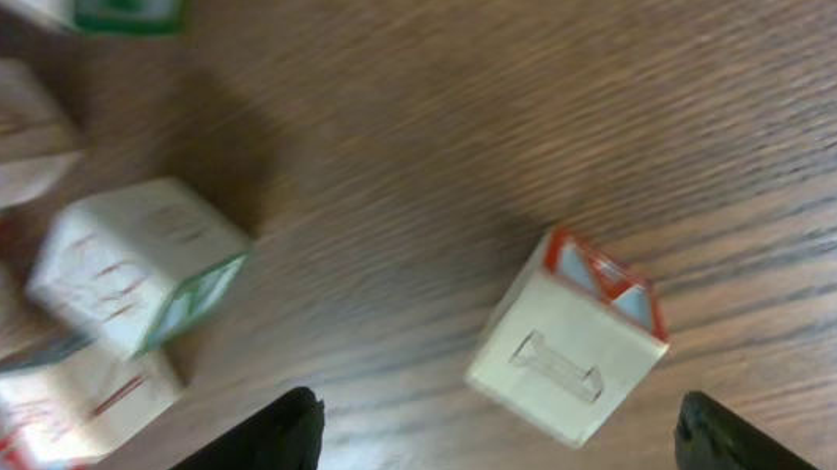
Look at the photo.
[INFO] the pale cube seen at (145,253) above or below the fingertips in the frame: above
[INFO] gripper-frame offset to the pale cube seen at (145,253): left by 91 mm / up by 11 mm / forward by 45 mm
